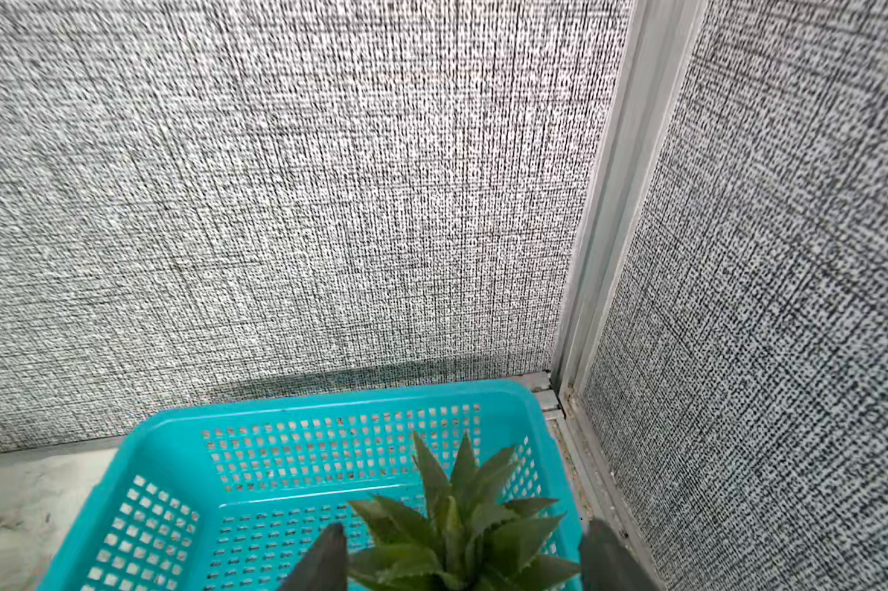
Is the claw hovering to the left of the blue basket located at x=226, y=483?

no

Does the pineapple located at x=455, y=569 fall inside a 100 millimetres radius around the gripper's fingertips?

yes

In comparison to the blue basket located at x=226, y=483, how is the pineapple located at x=455, y=569 placed relative to the camera: closer or farther?

closer

